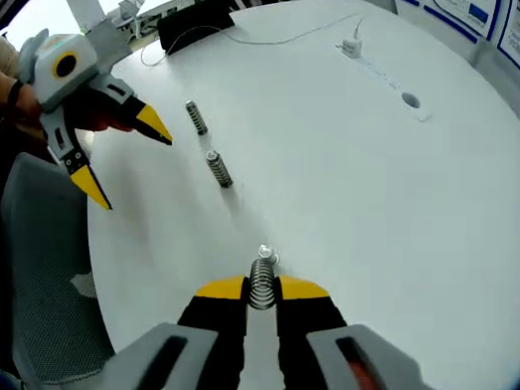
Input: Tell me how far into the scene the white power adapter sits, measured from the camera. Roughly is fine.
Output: ~13 inches
